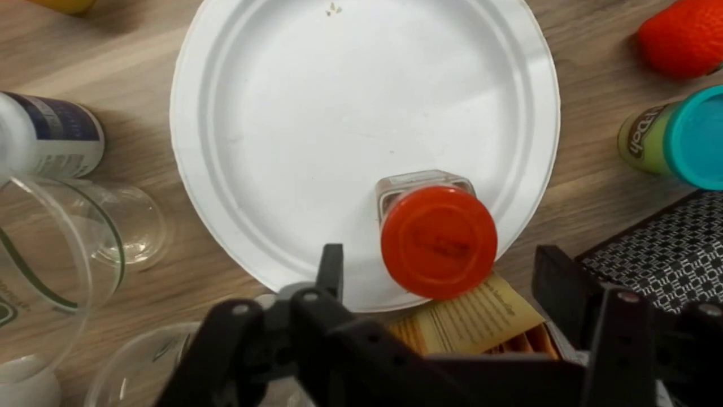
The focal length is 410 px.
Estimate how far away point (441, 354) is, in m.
0.205
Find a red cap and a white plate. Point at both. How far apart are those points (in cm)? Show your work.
Red cap: pixel (439, 243), depth ≈ 15.3 cm
White plate: pixel (361, 96), depth ≈ 25.1 cm
Difference in the image plane ≈ 8.5 cm
Depth difference = 25.1 - 15.3 = 9.8 cm
Distance = √(difference in the image plane² + depth difference²) = √(8.5² + 9.8²) = 13.0 cm
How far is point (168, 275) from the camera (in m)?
0.269
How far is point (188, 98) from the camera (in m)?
0.230
